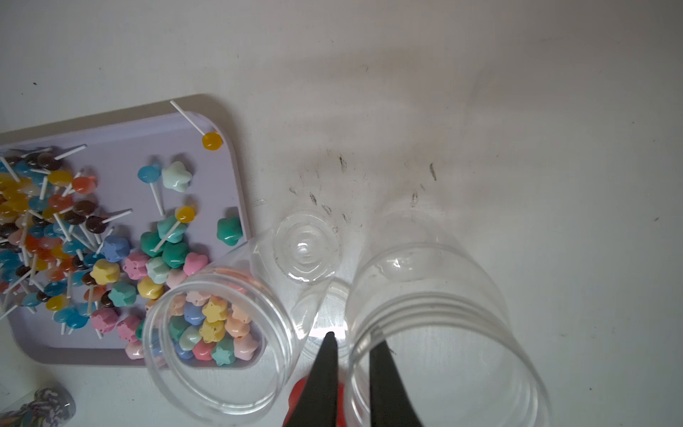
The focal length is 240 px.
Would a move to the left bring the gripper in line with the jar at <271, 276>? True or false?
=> True
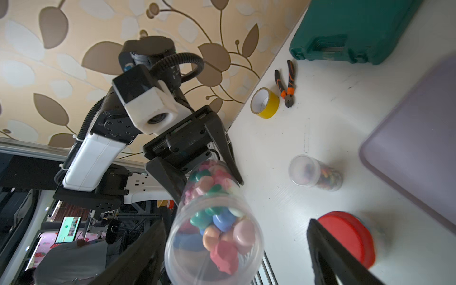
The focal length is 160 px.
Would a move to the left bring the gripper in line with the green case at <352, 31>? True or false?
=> False
